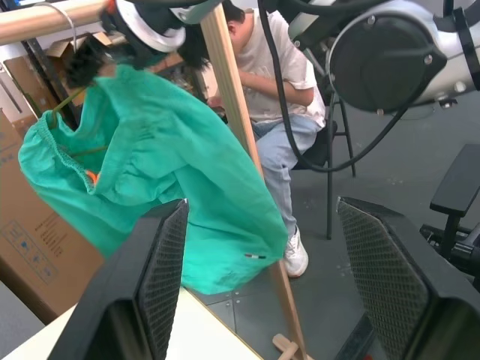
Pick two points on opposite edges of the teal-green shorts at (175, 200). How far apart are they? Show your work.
True size ~ 29.2 cm
Edge pixels: (82, 112), (255, 275)
Size in pixels = sqrt((255 - 82)**2 + (275 - 112)**2) = 238 px
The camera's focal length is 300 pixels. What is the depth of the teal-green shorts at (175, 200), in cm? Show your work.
Depth = focal length * true size / size in pixels = 300 * 29.2 / 238 = 36.8 cm
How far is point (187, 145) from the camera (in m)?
0.335
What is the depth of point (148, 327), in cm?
6.3
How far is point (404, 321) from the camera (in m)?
0.067
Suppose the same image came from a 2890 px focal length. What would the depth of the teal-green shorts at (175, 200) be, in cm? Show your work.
Depth = focal length * true size / size in pixels = 2890 * 29.2 / 238 = 354.6 cm
